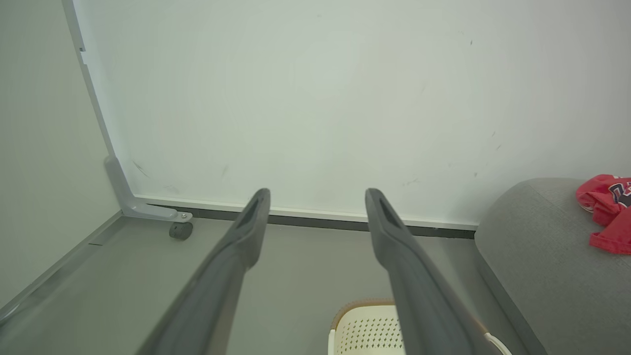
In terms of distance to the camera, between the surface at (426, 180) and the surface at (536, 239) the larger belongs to the surface at (426, 180).
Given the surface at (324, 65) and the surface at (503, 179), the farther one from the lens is the surface at (503, 179).
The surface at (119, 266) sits 23.4 inches from the camera.
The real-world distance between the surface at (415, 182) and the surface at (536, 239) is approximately 12.3 inches.
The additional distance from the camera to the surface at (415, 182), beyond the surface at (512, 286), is 7.7 inches.
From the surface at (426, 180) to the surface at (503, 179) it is 9.3 inches.
